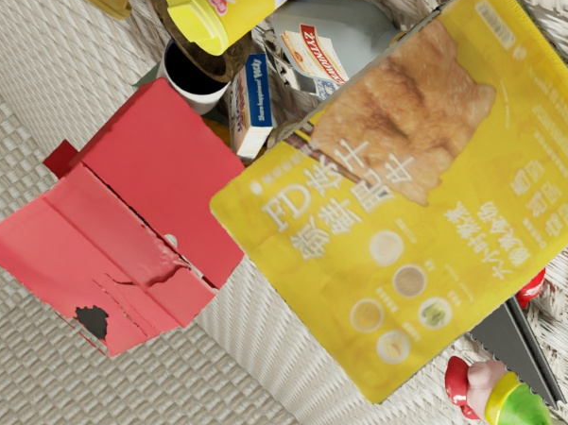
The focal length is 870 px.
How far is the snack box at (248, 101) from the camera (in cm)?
94.6
